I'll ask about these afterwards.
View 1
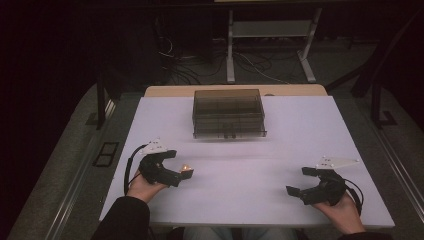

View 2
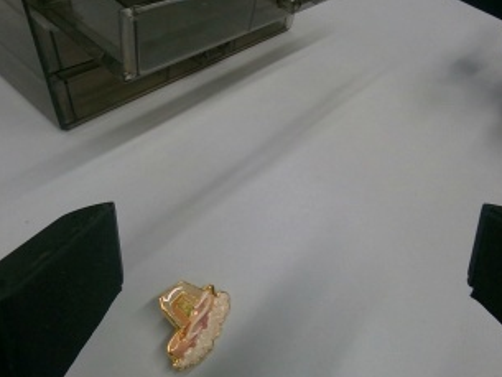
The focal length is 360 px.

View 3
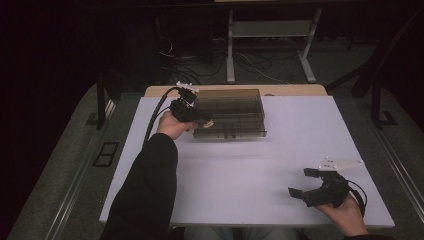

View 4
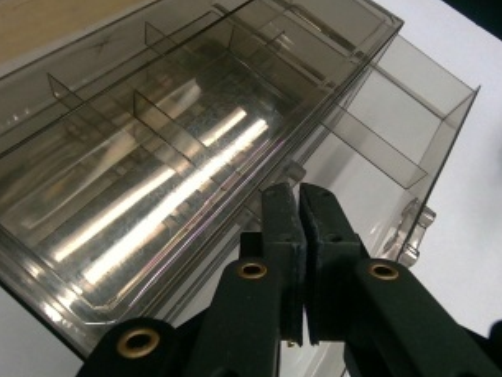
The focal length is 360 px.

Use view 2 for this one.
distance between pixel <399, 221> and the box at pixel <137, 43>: 7.1 in.
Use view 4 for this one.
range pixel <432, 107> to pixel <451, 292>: 5.3 in.
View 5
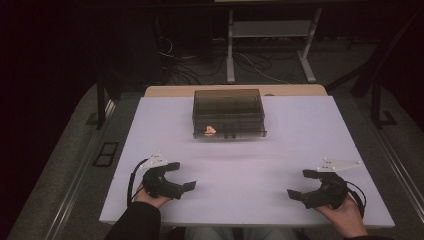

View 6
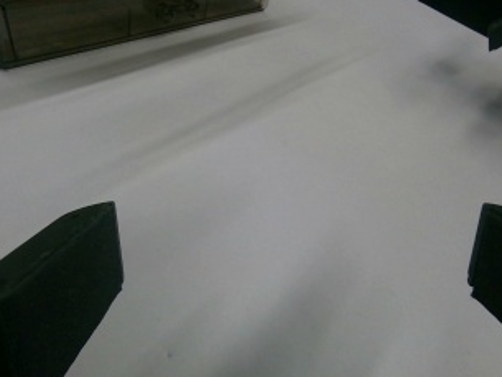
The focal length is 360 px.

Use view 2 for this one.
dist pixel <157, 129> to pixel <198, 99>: 1.7 in.
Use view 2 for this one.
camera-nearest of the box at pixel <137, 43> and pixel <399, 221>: The box at pixel <137, 43>.
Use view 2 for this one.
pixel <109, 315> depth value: 6.3 in.
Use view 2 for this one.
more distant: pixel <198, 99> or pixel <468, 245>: Pixel <198, 99>.
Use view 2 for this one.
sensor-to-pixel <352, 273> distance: 7.7 in.
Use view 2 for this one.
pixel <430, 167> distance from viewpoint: 10.4 in.
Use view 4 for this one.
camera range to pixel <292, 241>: 3.2 in.
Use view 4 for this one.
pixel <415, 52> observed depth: 8.2 in.
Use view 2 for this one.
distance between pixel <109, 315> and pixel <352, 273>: 4.9 in.
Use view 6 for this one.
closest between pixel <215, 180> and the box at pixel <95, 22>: Pixel <215, 180>.
